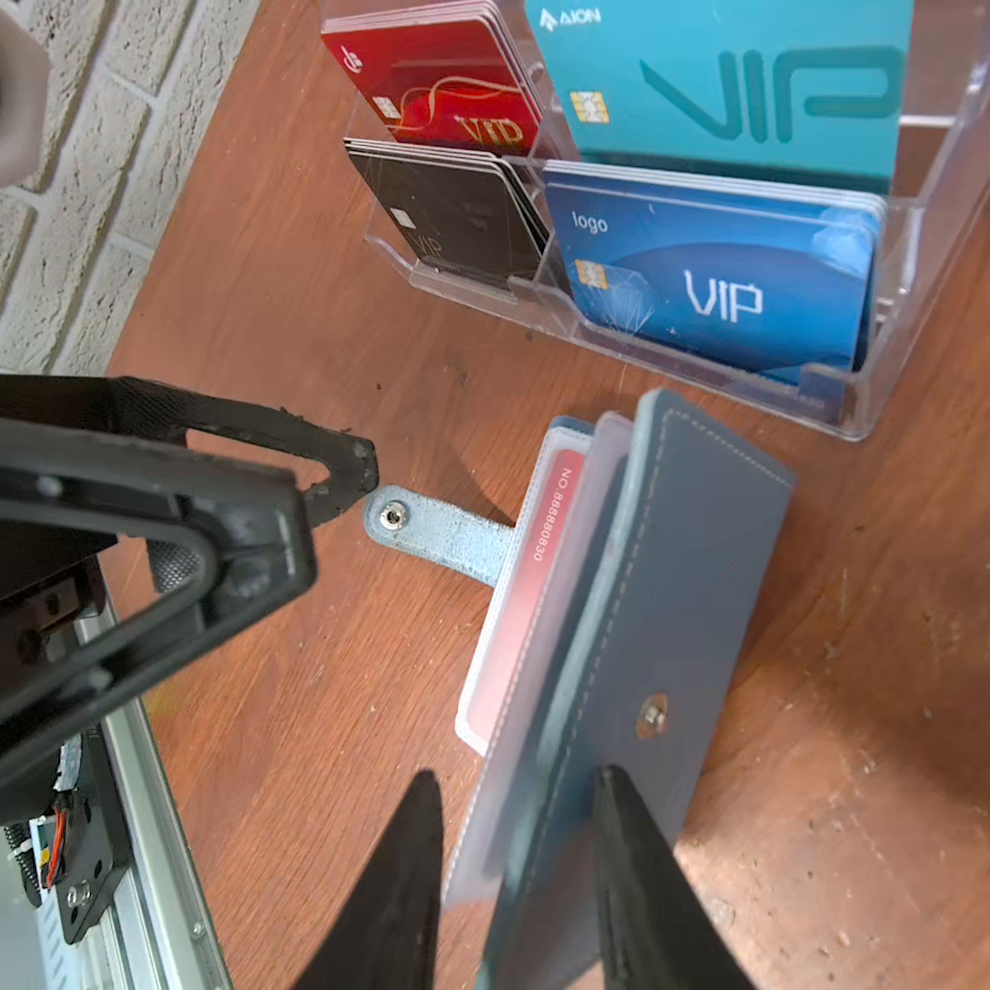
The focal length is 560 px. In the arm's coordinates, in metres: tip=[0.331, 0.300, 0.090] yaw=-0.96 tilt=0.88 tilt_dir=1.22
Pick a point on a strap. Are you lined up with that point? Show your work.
Strap: pixel (442, 534)
Where the gripper would land if lowered vertically: (511, 800)
Error right in the picture ≈ -0.079 m
Error up in the picture ≈ 0.056 m
Picture right, in the arm's axes = (cos(yaw), sin(yaw)) = (cos(-0.96), sin(-0.96)) = (0.574, -0.819)
Picture up, in the arm's axes = (-sin(yaw), cos(yaw)) = (0.819, 0.574)
Move = error right · picture right + error up · picture up = -0.079 · (0.574, -0.819) + 0.056 · (0.819, 0.574) = (0.001, 0.097) m
Target = tip + move = (0.331, 0.300) + (0.001, 0.097) = (0.332, 0.397) m
Length of the move = √(0.001² + 0.097²) = 0.097 m
Lined up (within 0.02 m)? 0.097 ≥ 0.02, so no
